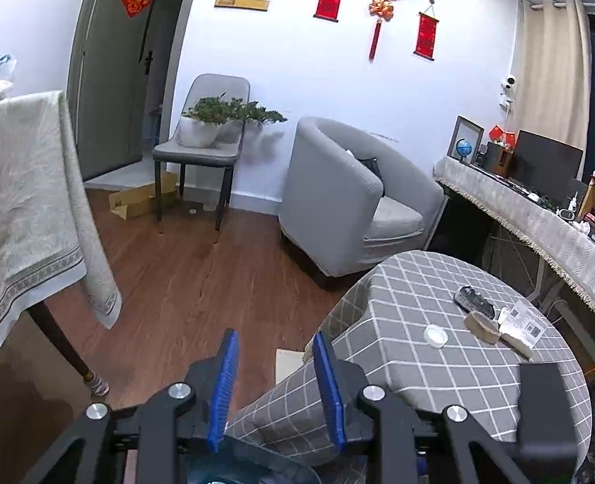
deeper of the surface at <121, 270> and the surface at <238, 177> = The surface at <238, 177>.
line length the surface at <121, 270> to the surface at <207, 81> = 111.4 cm.
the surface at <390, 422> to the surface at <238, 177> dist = 175.3 cm.
